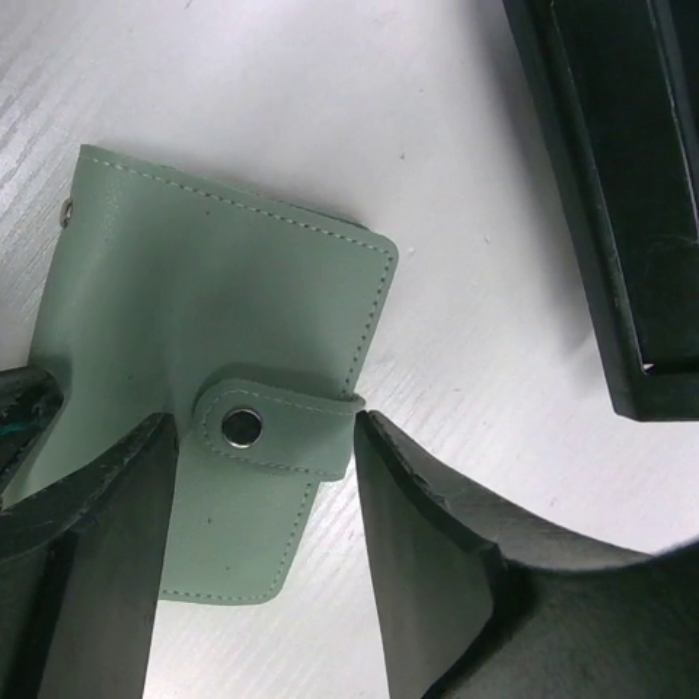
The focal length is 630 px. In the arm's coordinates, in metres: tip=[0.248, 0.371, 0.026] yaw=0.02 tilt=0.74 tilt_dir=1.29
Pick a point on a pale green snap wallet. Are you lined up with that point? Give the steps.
Pale green snap wallet: pixel (219, 287)
Where the gripper would land if lowered straight down: (259, 419)
Gap right in the picture ≈ -0.009 m
Gap up in the picture ≈ 0.031 m
Picture right, in the arm's axes = (cos(yaw), sin(yaw)) = (cos(0.02), sin(0.02)) = (1.000, 0.020)
Picture up, in the arm's axes = (-sin(yaw), cos(yaw)) = (-0.020, 1.000)
Move = gap right × picture right + gap up × picture up = -0.009 × (1.000, 0.020) + 0.031 × (-0.020, 1.000) = (-0.010, 0.031) m
Target = tip + move = (0.248, 0.371) + (-0.010, 0.031) = (0.238, 0.402) m
Distance to move = √((-0.010)² + 0.031²) = 0.033 m
Lined up (within 0.02 m)? 0.033 ≥ 0.02, so no
